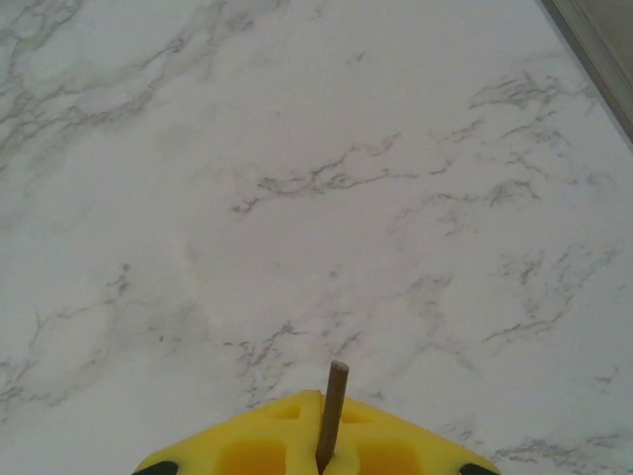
Depth to point 82,236, please.
A. 46.8 centimetres
B. 6.9 centimetres
C. 13.1 centimetres
D. 24.7 centimetres
D
i need the depth for point 231,253
A. 24.1 centimetres
B. 11.7 centimetres
A
I'd like the distance from the camera to point 613,335.
A. 10.2 centimetres
B. 22.1 centimetres
B
